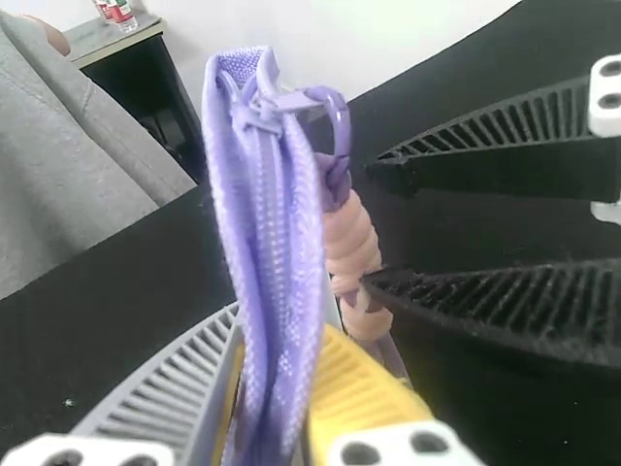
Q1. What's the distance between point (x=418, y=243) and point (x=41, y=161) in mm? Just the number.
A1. 477

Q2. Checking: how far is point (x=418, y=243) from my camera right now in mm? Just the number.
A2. 331

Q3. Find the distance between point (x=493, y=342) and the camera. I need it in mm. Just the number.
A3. 97

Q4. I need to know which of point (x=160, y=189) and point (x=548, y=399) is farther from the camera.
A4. point (x=160, y=189)

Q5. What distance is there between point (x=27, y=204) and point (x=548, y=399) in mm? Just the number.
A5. 587

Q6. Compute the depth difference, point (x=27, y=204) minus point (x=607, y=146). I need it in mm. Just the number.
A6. 435

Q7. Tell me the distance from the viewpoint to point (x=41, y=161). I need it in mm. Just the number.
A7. 553

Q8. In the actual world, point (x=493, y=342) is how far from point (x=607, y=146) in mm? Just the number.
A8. 69

